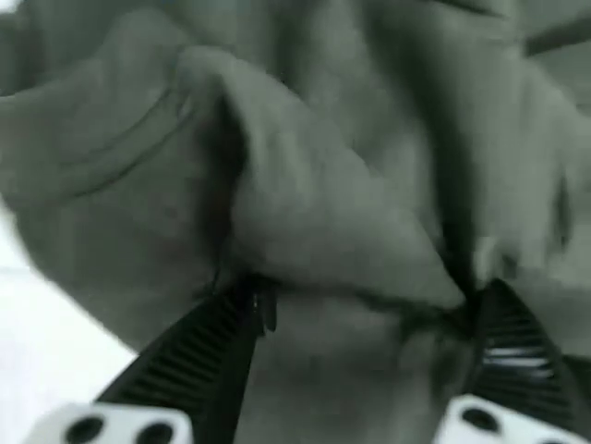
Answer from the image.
Distance of pixel (80, 363) from the lens? Give it in cm. Format: JSON
Answer: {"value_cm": 18.4}
camera to pixel (546, 362) longer than camera to pixel (1, 254)? Format: JSON
Answer: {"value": false}
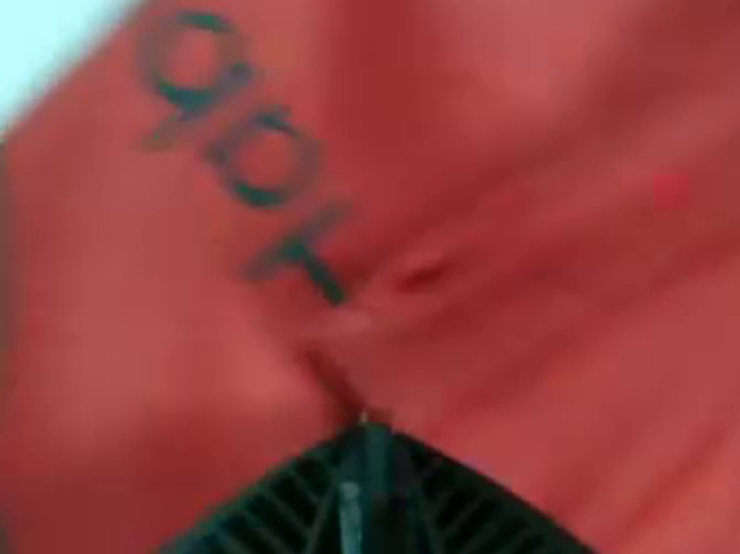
Distance of pixel (87, 438) from the lens? Give it in cm. Format: JSON
Answer: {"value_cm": 16.0}
